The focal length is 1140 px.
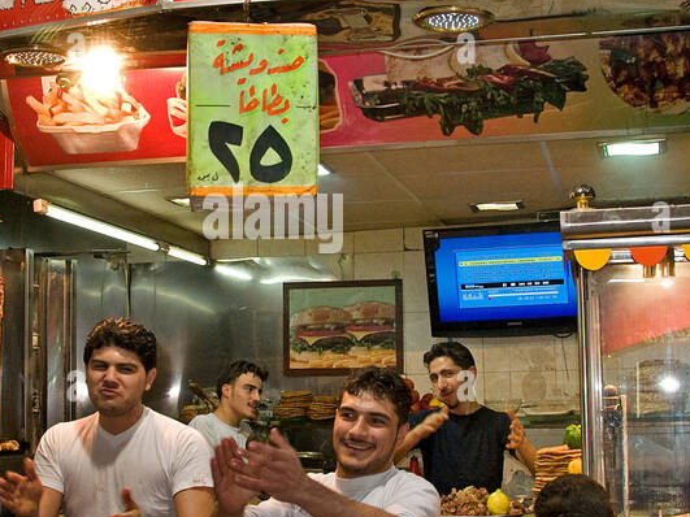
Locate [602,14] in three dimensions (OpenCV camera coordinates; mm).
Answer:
(1234, -1173, 5591)

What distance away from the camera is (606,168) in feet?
29.2

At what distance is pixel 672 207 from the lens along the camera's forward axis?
5.56 m

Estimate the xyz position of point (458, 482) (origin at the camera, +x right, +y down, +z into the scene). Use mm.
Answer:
(796, 1594, 8101)

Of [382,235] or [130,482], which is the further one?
[382,235]

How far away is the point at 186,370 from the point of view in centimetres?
1108

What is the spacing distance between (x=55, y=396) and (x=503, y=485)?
13.1 feet

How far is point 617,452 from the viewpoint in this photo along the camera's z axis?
5864 mm

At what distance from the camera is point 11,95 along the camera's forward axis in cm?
694

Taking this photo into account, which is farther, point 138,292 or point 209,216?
point 138,292

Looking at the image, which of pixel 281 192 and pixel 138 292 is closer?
pixel 281 192

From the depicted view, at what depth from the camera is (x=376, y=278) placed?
11330 mm

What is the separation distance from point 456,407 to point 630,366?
2.26 meters

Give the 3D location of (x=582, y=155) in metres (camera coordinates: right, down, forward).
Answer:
(1.73, -0.75, 8.43)

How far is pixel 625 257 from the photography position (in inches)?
233

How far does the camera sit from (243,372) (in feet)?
23.9

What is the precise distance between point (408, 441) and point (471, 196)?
135 inches

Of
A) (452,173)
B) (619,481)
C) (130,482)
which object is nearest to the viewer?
(130,482)

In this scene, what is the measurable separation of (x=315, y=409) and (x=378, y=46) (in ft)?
18.2

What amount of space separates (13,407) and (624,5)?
5.07 metres

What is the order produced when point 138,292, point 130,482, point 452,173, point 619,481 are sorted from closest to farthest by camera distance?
point 130,482, point 619,481, point 452,173, point 138,292

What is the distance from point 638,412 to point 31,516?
3121 mm

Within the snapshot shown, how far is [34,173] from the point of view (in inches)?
312
